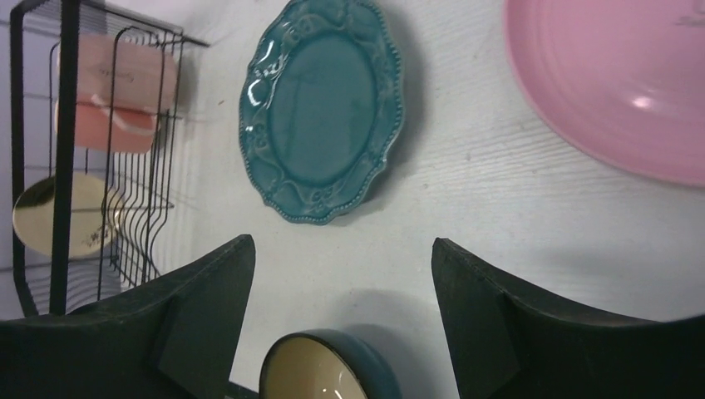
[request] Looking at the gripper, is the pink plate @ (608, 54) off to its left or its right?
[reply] I'm going with right.
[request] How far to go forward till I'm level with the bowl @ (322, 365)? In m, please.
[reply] 0.005 m forward.
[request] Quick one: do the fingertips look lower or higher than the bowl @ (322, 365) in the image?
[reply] In the image, the fingertips appear higher than the bowl @ (322, 365).
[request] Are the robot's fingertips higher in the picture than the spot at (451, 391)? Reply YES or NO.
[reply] YES.
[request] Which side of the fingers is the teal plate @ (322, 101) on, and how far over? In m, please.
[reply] It comes to 0.022 m left.
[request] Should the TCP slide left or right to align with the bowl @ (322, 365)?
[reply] Looks like left.
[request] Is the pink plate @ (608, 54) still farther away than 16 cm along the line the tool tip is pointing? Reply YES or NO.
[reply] NO
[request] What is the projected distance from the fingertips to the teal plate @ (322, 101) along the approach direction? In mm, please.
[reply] About 194 mm.
